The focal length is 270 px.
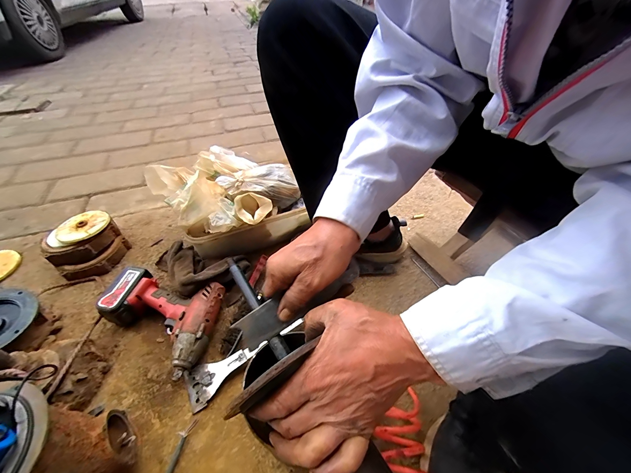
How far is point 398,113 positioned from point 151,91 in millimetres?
1577

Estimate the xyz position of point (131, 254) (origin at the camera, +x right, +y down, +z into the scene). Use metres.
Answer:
(-0.454, 0.044, 0.664)

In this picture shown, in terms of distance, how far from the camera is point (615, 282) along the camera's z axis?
16.2 cm

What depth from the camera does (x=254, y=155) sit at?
3.172 feet

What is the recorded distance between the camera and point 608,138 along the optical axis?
0.605 ft

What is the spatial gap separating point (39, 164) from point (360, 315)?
129.7 cm

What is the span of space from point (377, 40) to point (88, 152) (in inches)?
44.13

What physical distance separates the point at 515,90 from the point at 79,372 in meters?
0.684

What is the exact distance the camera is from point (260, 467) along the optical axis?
1.298 ft

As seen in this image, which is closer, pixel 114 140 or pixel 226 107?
pixel 114 140

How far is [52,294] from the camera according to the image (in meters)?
0.599

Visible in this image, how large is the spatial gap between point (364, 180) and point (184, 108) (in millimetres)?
1288

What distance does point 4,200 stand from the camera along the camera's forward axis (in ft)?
2.640

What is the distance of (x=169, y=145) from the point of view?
1016mm

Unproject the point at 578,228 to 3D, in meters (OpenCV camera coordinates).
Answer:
(0.185, -0.006, 0.190)

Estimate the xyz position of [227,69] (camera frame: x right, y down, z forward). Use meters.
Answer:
(-0.532, -1.006, 1.620)

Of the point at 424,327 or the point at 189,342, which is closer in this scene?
the point at 424,327

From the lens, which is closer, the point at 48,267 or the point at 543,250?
the point at 543,250

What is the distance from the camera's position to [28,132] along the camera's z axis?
112.9cm

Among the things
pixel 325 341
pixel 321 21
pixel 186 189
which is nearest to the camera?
pixel 325 341

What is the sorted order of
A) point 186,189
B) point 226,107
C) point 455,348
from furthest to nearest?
point 226,107 → point 186,189 → point 455,348

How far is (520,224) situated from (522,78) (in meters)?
0.235

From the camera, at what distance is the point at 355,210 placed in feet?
0.848
